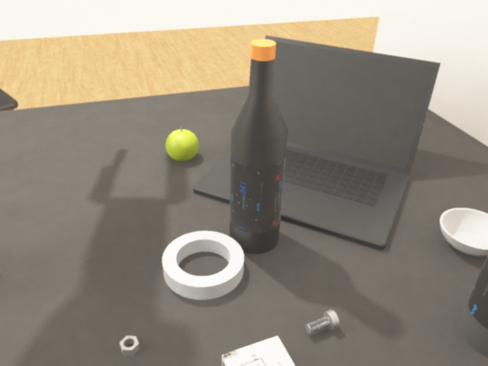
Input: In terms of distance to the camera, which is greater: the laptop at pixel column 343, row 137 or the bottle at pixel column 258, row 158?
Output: The laptop
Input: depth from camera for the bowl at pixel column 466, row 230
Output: 732 mm
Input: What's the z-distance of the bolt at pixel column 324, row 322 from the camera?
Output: 559 mm
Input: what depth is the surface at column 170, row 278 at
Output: 608 mm
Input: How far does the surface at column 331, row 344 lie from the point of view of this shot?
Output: 552 mm
